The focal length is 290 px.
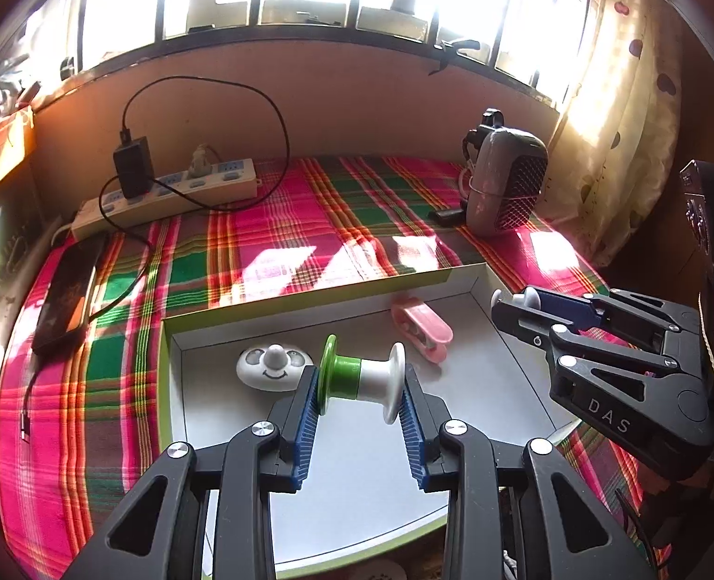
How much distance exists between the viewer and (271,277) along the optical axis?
0.224 meters

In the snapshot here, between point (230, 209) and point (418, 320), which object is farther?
point (230, 209)

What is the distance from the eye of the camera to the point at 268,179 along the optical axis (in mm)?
348

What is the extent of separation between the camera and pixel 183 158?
337 millimetres

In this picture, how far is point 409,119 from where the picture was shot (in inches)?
16.53

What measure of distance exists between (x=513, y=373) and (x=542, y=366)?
0.96 inches

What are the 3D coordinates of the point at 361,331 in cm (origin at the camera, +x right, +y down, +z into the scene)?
(0.3, 2.9, 19.8)

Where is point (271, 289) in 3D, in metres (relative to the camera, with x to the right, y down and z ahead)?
(-0.066, -0.001, 0.216)

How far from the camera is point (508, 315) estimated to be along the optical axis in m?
0.146

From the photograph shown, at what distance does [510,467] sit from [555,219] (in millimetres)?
734

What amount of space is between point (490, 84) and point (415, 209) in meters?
0.342

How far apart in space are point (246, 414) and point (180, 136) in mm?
389

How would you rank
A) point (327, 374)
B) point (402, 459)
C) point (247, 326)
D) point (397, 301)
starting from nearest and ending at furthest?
point (327, 374) < point (402, 459) < point (247, 326) < point (397, 301)

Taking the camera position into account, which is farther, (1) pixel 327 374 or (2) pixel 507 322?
(2) pixel 507 322

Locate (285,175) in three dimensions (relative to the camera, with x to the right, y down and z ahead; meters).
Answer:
(-0.097, -0.156, 0.362)

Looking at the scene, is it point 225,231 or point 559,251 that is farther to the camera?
point 559,251

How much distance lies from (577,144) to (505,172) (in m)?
0.500

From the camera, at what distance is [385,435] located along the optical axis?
0.492 ft

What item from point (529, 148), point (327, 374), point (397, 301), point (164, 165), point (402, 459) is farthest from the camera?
point (164, 165)

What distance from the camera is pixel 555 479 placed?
49 millimetres

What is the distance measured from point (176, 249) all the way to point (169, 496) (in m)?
0.247

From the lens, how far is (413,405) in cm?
8.9

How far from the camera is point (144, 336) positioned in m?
0.167
